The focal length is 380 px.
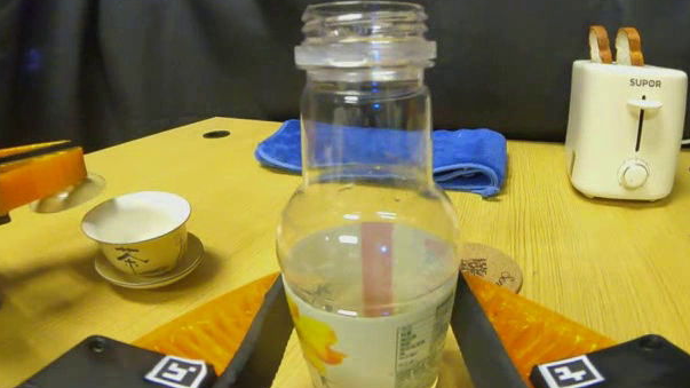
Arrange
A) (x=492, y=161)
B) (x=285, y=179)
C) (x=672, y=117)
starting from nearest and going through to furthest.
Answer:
(x=672, y=117) < (x=492, y=161) < (x=285, y=179)

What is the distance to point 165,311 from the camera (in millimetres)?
237

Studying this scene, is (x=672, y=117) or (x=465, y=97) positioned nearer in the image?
(x=672, y=117)

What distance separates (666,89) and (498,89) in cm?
33.1

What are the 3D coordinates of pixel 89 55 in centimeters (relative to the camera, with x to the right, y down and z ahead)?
(-72.3, -37.4, 75.6)

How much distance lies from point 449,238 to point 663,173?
362 millimetres

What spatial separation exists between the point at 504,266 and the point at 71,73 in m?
1.025

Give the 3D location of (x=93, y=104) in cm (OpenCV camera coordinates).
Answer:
(-71.4, -23.1, 81.5)

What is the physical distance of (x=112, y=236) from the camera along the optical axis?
250mm

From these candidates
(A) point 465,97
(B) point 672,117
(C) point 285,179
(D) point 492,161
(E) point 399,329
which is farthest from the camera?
(A) point 465,97

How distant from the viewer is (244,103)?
829 mm

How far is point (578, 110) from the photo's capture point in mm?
372

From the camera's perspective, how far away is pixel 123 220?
10.54 inches

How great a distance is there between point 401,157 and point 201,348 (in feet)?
0.303

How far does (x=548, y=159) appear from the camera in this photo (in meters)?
0.504

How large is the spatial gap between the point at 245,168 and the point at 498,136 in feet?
1.283

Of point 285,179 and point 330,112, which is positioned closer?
point 330,112

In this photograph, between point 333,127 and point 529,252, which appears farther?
point 529,252

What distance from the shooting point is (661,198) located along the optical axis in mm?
320

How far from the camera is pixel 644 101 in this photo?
268 millimetres

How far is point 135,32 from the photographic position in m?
0.798

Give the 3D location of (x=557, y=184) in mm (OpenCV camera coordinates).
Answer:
(271, -2, 413)

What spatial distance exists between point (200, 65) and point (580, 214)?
2.922 feet
